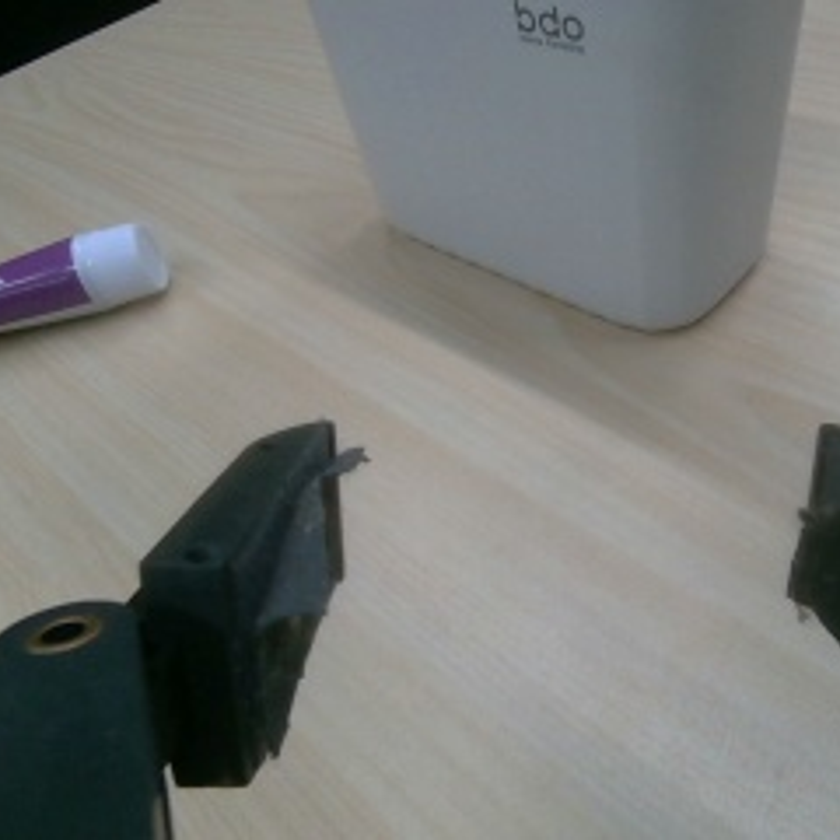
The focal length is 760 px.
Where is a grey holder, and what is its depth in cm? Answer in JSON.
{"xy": [568, 141], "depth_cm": 20.2}
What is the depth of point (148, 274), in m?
0.284
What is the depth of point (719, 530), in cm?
19.2
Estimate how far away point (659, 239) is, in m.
0.209
